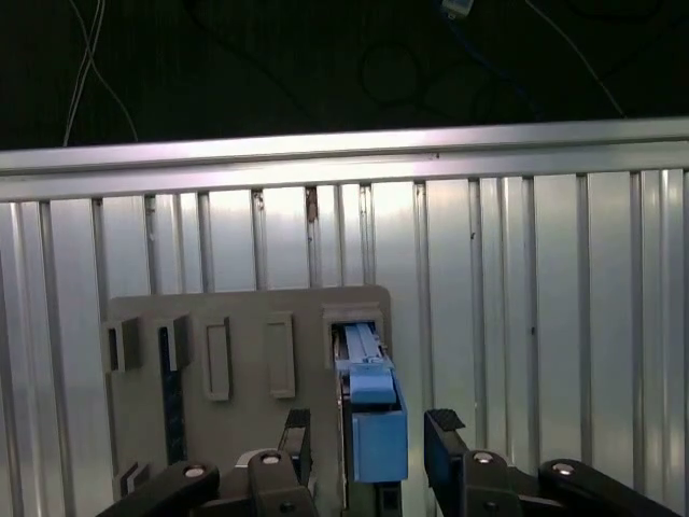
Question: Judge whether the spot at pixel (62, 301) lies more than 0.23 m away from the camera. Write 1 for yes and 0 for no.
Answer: 1

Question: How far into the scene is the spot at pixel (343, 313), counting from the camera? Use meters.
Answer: About 0.285 m.

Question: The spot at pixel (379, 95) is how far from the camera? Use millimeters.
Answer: About 1134 mm.

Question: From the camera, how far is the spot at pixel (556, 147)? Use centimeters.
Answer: About 30.9 cm.

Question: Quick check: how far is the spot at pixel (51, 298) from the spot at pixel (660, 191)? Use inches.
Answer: About 18.2 in.

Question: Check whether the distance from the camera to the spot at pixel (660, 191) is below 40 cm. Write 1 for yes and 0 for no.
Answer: 1

